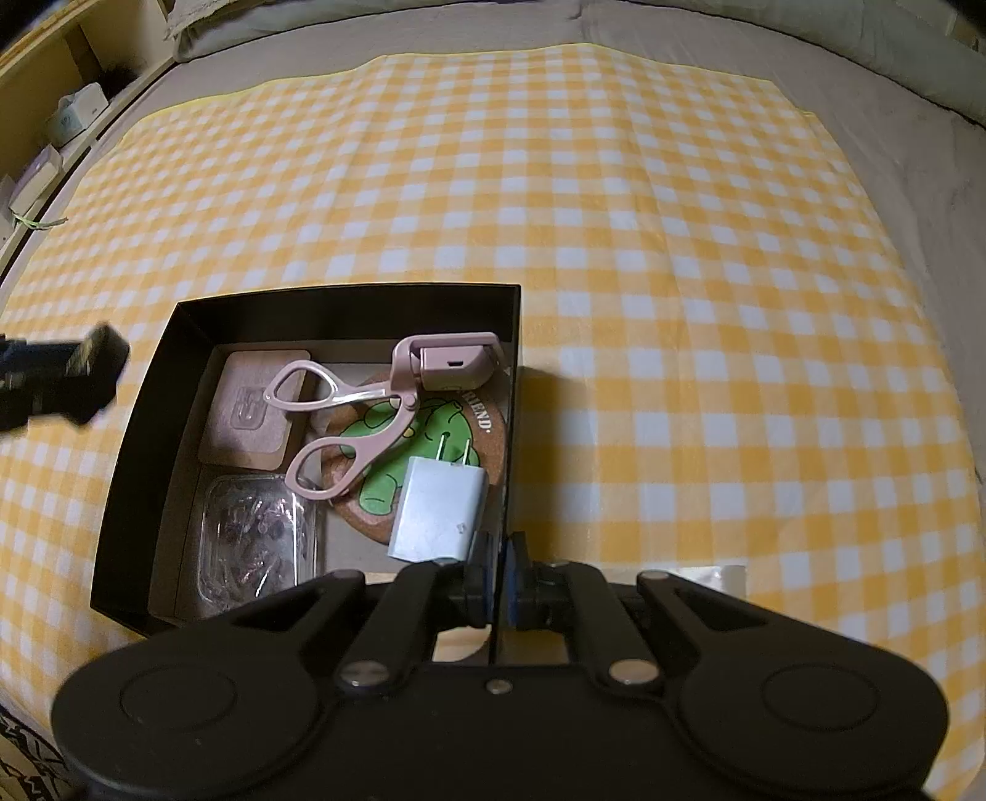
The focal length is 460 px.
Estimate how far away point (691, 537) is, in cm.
21.2
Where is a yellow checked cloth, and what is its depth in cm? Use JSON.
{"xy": [737, 387], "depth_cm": 24.1}
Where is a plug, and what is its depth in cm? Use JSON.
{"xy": [443, 496], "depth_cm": 19.5}
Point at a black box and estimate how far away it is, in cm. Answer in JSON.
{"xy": [364, 318], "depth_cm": 22.2}
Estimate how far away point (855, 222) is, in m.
0.296
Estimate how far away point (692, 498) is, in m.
0.220
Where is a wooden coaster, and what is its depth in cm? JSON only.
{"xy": [463, 415], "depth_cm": 23.4}
